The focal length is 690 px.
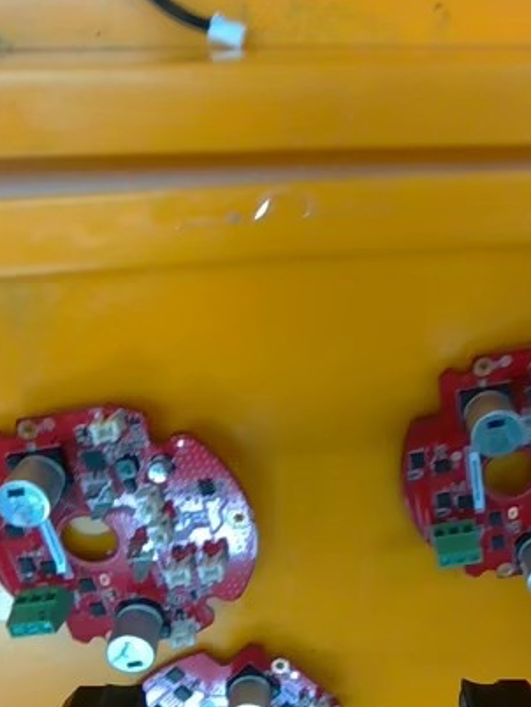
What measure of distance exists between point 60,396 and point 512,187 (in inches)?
5.67

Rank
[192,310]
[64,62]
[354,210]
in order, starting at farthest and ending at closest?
[192,310]
[64,62]
[354,210]

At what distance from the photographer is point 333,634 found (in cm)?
26.1

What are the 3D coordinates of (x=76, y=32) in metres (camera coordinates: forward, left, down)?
(0.179, 0.047, -0.080)

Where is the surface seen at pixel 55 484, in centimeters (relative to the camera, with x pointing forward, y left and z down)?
(20.7, 6.2, 3.9)

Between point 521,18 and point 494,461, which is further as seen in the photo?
point 494,461

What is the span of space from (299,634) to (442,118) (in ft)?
0.655

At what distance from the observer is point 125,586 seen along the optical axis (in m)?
0.233

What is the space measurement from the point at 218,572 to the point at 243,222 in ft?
0.420

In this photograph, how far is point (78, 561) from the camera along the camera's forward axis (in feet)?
0.754

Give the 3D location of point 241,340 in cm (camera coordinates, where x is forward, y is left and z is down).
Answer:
(21.3, 0.7, -0.4)

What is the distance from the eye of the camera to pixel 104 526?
0.228 m

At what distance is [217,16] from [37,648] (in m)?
0.218

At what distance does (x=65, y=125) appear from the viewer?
126 millimetres

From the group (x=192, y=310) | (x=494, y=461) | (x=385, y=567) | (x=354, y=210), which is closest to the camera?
(x=354, y=210)

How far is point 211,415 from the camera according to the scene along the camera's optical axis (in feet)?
0.726

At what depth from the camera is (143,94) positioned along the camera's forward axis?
4.91 inches

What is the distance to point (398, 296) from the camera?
0.212 meters

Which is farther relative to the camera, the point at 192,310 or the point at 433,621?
the point at 433,621

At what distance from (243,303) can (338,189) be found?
79mm

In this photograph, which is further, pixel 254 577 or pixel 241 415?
pixel 254 577

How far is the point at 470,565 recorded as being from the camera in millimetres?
246

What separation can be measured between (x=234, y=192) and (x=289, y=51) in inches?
2.81
